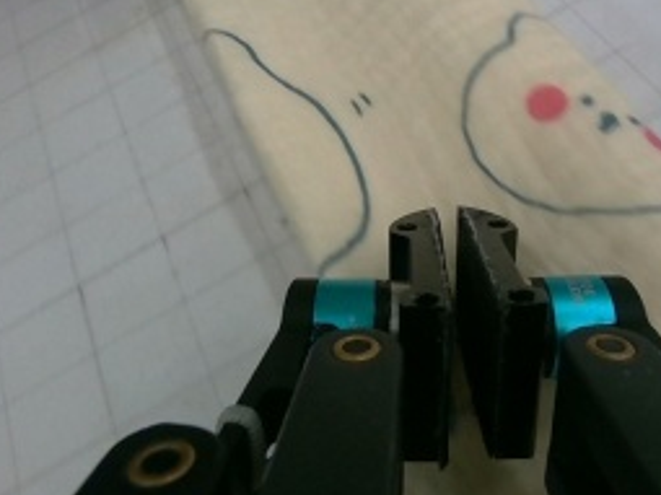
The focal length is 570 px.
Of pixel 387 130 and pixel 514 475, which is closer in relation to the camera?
pixel 514 475

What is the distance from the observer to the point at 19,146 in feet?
0.578

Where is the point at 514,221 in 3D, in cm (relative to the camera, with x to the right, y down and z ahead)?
(3.1, -0.4, 9.1)

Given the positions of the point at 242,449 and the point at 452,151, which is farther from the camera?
the point at 452,151

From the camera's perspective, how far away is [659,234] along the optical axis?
0.078 metres

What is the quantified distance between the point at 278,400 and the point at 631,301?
4.8 cm

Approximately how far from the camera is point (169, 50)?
0.174 meters

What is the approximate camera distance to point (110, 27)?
18.7 centimetres

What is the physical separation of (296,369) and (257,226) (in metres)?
0.068

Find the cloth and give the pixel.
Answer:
(423, 58)

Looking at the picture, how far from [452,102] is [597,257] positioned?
0.038 meters

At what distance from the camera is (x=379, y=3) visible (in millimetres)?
129

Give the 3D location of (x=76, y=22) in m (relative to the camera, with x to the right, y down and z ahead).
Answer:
(-0.084, -0.075, 0.194)

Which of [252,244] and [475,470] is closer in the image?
[475,470]

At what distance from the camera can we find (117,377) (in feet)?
0.436

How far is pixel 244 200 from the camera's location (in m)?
0.142

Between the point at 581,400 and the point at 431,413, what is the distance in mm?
21

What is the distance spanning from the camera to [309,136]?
0.374 ft
